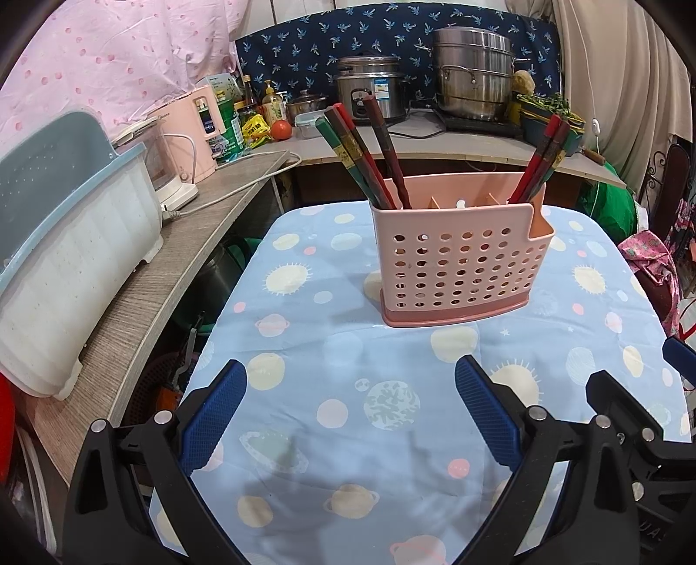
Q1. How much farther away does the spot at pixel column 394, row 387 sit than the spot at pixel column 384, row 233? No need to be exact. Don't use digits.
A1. Three centimetres

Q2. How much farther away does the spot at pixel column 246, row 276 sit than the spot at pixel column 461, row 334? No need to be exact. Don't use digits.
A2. Thirteen centimetres

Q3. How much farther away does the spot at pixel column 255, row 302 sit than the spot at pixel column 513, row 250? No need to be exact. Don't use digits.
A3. Thirteen centimetres

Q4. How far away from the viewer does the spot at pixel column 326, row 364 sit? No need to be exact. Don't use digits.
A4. Twenty-seven centimetres

